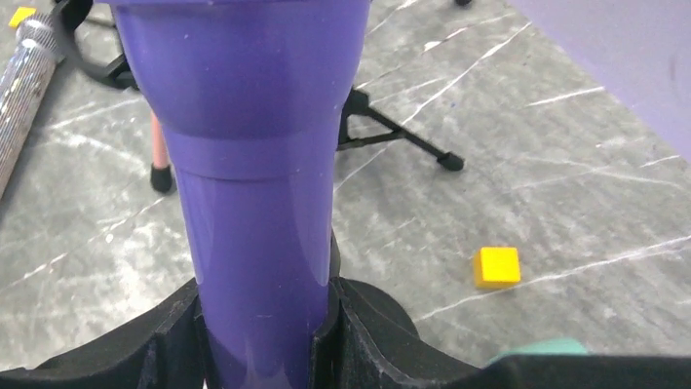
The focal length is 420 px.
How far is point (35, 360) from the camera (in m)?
0.360
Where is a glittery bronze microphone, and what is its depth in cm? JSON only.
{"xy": [1, 136], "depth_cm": 40.9}
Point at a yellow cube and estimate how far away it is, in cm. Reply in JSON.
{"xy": [495, 262], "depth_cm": 30.7}
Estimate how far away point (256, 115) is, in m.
0.069
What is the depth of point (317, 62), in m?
0.068
